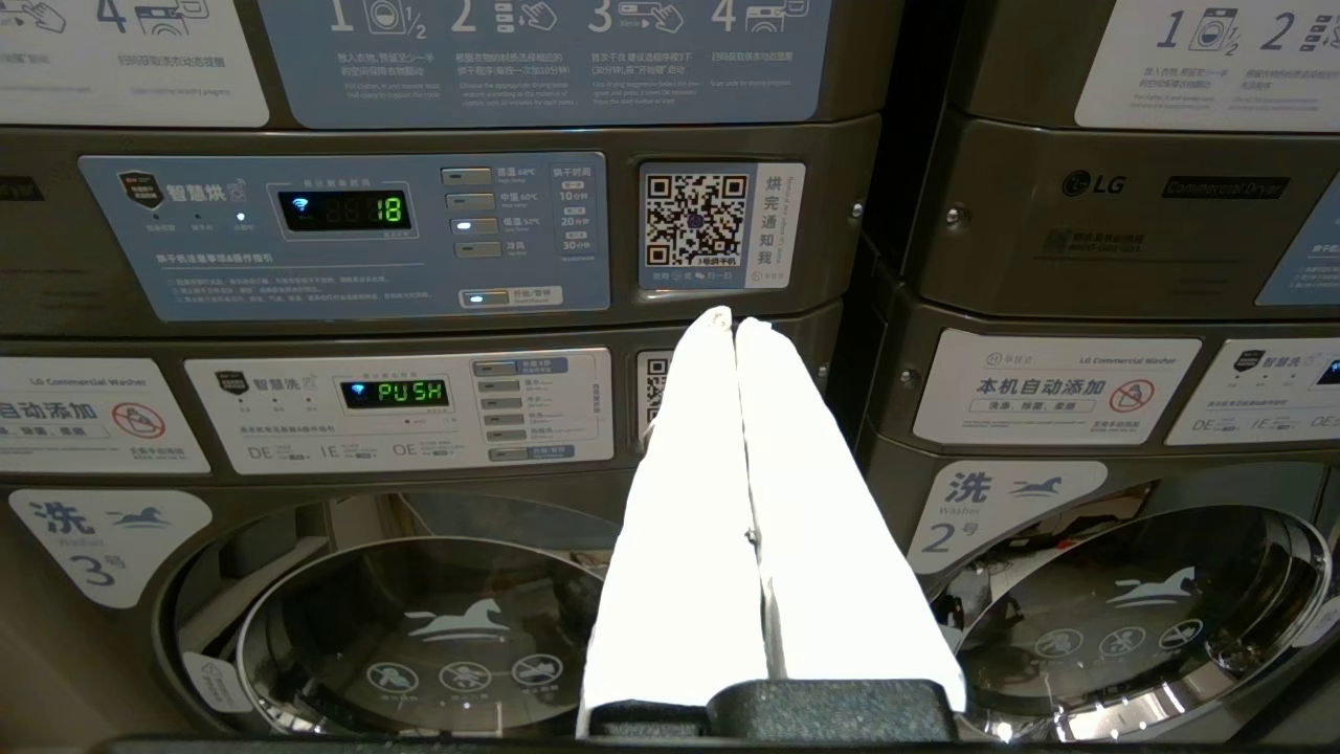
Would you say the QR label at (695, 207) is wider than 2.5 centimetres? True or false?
True
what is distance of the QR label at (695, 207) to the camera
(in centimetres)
41.3
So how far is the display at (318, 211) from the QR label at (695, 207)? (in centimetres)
21.4
